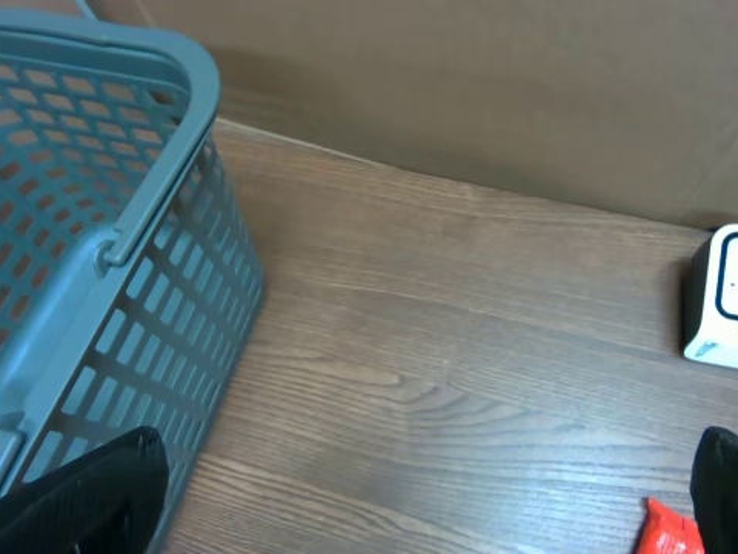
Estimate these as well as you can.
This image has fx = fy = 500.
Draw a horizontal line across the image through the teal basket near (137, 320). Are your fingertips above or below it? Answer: below
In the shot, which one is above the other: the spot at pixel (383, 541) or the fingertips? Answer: the fingertips
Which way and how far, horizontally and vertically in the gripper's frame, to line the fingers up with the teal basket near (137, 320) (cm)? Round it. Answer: left by 18 centimeters / down by 9 centimeters
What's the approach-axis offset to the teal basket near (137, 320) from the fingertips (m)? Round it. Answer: 0.20 meters
